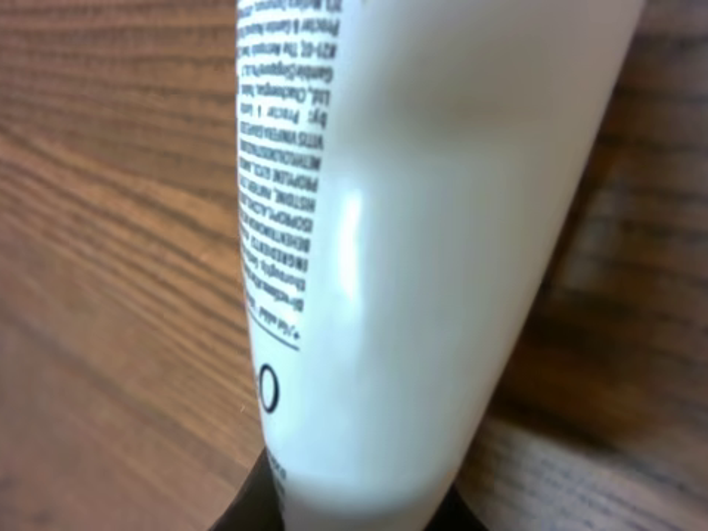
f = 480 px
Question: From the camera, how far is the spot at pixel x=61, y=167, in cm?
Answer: The spot at pixel x=61, y=167 has a depth from the camera of 14.9 centimeters.

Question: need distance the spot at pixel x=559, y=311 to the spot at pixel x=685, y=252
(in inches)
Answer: Measured point to point, the spot at pixel x=559, y=311 and the spot at pixel x=685, y=252 are 0.9 inches apart.

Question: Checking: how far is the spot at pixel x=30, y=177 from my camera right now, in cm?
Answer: The spot at pixel x=30, y=177 appears at a camera distance of 15.8 centimeters.

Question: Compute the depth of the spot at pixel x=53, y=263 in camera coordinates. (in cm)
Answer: The depth of the spot at pixel x=53, y=263 is 16.2 centimeters.

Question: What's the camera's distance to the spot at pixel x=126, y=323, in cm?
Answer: In this image, the depth of the spot at pixel x=126, y=323 is roughly 15.1 centimeters.

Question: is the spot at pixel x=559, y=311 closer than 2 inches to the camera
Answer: No.

